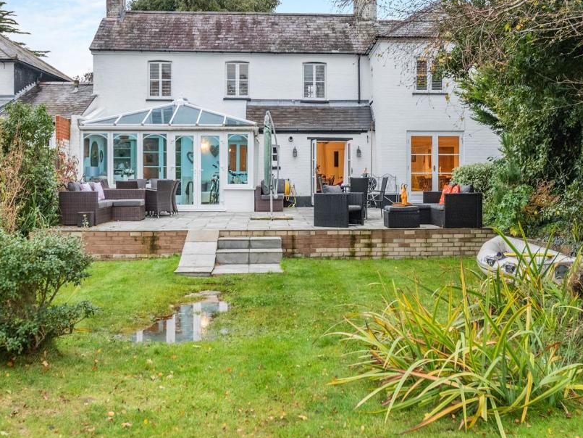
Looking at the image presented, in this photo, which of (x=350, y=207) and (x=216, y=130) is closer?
(x=350, y=207)

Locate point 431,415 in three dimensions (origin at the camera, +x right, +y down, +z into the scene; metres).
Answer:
(0.84, 1.17, 3.24)

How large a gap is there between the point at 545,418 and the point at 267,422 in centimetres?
169

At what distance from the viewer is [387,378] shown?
3.85 meters

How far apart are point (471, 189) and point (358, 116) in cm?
870

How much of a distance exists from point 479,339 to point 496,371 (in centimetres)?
32

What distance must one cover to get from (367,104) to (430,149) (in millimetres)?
2836

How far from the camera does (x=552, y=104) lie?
307 inches

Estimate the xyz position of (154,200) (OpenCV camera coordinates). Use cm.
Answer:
(-309, -42, 1236)

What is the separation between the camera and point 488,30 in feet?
16.6

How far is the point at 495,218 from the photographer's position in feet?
33.1

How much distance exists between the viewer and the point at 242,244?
364 inches

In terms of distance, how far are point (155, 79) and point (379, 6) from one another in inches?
545

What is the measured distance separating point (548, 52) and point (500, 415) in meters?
4.69

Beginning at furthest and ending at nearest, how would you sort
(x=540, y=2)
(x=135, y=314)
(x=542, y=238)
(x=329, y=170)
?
(x=329, y=170) > (x=542, y=238) > (x=135, y=314) > (x=540, y=2)

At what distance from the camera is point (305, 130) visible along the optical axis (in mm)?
17974

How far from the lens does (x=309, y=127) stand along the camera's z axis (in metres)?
18.0

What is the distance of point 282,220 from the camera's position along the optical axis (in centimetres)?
1201

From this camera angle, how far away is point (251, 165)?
15.1 meters

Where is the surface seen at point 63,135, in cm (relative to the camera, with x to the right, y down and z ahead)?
(-617, -227, 1484)

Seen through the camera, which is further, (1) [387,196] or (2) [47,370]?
(1) [387,196]

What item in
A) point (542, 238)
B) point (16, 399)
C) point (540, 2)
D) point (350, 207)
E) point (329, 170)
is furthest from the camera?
point (329, 170)

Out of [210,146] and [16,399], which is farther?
[210,146]
